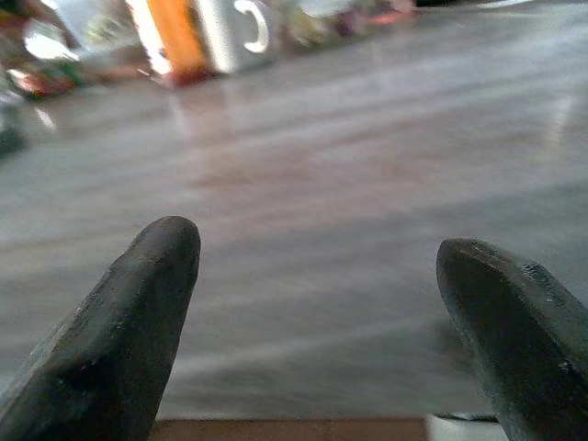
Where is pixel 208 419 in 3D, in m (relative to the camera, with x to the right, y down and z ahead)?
(-0.024, 0.053, 0.098)

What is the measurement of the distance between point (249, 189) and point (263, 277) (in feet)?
0.199

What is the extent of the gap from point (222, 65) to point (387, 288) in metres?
0.362

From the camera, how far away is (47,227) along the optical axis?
0.182m

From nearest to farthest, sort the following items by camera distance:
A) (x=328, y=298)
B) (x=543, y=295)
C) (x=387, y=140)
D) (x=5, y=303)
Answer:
(x=543, y=295), (x=328, y=298), (x=5, y=303), (x=387, y=140)

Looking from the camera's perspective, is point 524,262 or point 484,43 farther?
point 484,43

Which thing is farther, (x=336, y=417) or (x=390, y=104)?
(x=390, y=104)

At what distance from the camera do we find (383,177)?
0.531 ft

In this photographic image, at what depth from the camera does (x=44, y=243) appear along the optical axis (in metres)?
0.170

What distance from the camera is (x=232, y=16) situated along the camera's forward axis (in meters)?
0.376

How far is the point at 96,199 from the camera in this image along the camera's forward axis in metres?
0.193

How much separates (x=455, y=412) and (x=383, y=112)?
0.172 m

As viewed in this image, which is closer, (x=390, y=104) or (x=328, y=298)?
(x=328, y=298)

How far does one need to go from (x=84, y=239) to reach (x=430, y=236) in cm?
14.7

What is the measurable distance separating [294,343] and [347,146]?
4.63 inches

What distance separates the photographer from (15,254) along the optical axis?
16.8 centimetres

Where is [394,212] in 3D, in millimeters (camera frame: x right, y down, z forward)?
(37, -2, 141)

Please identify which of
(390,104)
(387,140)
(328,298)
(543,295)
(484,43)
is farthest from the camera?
(484,43)

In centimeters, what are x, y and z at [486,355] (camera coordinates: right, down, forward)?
(4.1, 3.0, 7.9)

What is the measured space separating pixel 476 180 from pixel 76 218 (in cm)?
18.5

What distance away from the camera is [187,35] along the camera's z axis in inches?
15.15

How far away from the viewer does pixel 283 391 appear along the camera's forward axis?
0.097m

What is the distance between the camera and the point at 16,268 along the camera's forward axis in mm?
159
